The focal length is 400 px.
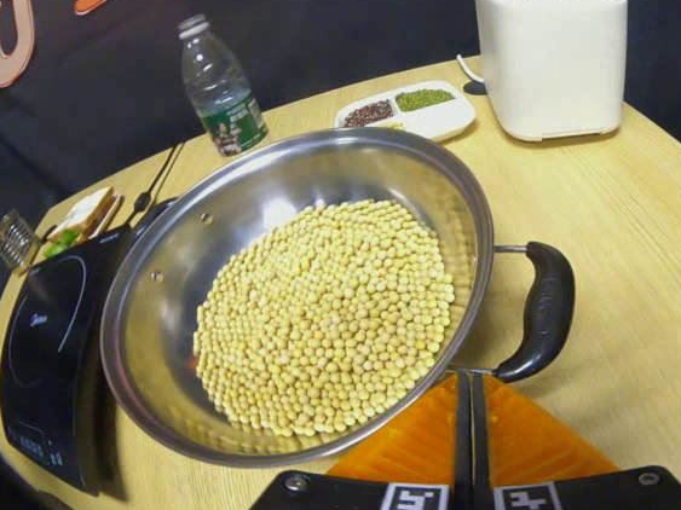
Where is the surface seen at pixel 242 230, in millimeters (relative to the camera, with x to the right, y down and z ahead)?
(-84, -21, 323)

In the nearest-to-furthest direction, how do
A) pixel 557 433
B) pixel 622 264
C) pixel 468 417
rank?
pixel 557 433 → pixel 468 417 → pixel 622 264

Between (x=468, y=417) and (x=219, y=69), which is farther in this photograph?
(x=219, y=69)

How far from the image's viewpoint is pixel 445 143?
1.247 ft

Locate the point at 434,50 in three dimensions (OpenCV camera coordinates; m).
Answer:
(0.150, -0.429, 0.610)

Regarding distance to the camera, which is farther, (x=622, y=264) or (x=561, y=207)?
(x=561, y=207)

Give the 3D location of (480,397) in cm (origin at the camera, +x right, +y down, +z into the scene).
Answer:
(4.5, 5.8, 12.1)

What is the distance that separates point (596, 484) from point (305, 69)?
73.9 centimetres

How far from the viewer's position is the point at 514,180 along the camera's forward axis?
0.30 meters

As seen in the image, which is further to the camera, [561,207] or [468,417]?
[561,207]

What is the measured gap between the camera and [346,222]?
293 mm

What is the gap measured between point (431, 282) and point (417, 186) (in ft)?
0.26

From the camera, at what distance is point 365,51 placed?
614mm

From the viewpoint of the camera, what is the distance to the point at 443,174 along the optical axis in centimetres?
23.1

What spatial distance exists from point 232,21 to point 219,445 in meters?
0.69

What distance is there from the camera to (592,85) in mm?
252

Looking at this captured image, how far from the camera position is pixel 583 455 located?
76 mm

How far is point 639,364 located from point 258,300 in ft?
0.81

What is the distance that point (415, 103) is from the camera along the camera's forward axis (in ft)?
1.45

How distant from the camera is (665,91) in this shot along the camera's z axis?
493mm

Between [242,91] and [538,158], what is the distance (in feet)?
0.99

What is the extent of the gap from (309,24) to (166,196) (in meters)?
0.40

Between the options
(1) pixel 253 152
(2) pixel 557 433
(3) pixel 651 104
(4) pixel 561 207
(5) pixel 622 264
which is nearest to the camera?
(2) pixel 557 433
